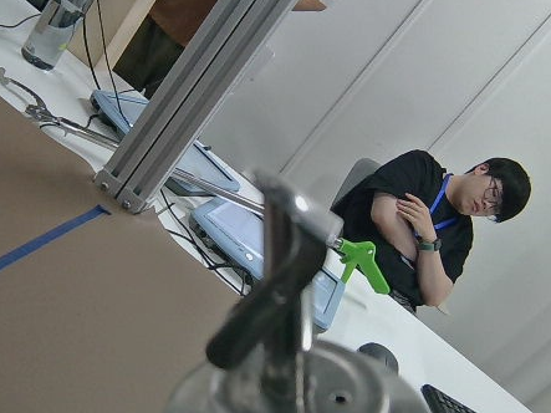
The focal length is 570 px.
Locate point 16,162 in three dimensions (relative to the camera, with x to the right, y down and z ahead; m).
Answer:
(-0.268, -0.046, 0.579)

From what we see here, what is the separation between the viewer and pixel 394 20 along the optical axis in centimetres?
237.7

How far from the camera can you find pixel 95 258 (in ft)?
1.777

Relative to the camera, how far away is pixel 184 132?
23.91 inches

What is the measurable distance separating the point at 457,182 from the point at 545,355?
87.4cm

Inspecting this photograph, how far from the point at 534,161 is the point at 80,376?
2350mm

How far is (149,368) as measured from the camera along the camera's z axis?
1.558 feet

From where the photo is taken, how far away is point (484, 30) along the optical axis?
2328 mm

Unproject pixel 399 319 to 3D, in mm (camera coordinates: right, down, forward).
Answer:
(273, 248, 1297)

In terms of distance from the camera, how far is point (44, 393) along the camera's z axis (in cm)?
38.5

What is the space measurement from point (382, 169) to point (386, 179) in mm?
55

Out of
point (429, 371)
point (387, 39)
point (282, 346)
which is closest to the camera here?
point (282, 346)

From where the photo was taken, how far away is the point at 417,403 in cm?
19.3

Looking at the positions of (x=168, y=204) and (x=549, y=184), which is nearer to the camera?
(x=168, y=204)

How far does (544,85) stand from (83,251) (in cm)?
225.2

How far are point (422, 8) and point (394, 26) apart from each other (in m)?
0.125

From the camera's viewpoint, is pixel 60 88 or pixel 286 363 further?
pixel 60 88

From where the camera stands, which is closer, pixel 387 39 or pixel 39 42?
pixel 39 42

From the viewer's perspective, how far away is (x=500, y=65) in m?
2.351

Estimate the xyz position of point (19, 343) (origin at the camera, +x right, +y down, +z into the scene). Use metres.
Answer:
(-0.183, 0.099, 0.403)

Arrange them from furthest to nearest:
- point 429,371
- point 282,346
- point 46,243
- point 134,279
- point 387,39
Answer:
point 387,39 > point 429,371 > point 134,279 > point 46,243 > point 282,346

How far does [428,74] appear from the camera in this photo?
2.402m

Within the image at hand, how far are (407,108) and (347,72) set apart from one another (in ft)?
0.960
